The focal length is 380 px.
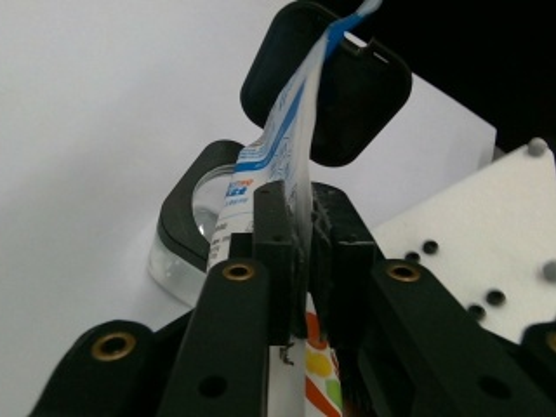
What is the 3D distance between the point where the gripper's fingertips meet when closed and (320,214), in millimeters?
18

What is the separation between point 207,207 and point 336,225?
12.1cm

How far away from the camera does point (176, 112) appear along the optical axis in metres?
0.314

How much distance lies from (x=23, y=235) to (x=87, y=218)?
38 mm

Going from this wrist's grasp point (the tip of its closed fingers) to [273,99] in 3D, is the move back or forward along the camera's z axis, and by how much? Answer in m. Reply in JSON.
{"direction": "forward", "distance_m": 0.089}

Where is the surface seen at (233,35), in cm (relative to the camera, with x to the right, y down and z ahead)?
(-4.6, -17.8, 38.5)

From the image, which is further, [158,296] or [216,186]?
[158,296]

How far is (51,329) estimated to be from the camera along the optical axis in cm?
20.9

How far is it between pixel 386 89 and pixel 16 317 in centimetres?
23.4

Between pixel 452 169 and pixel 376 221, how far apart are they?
13.7 centimetres

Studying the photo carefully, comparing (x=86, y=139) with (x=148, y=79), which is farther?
(x=148, y=79)

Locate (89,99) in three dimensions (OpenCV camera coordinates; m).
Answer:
(-0.148, -0.085, 0.288)

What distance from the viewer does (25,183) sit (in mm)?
241

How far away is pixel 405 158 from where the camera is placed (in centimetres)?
39.5

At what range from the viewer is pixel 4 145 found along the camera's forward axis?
0.810 ft

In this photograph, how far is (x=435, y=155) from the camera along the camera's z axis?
41.6 centimetres

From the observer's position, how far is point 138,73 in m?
0.317

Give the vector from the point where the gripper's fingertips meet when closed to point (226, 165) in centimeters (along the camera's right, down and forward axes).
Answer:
(-3.3, -2.6, 9.8)

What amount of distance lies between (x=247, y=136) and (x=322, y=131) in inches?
5.42

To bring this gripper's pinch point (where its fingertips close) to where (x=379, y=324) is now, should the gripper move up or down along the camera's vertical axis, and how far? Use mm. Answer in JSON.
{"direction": "down", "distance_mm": 19}

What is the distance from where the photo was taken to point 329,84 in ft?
0.615

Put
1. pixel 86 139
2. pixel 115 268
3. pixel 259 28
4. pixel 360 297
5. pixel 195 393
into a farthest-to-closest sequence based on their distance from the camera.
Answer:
pixel 259 28 > pixel 86 139 > pixel 115 268 > pixel 360 297 > pixel 195 393

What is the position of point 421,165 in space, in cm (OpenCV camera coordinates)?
(14.8, -4.4, 39.9)

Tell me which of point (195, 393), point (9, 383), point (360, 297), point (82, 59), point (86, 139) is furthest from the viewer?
point (82, 59)

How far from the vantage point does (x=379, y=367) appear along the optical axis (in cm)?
7.0

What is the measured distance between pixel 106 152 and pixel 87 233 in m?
0.067

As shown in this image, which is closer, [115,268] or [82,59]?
[115,268]
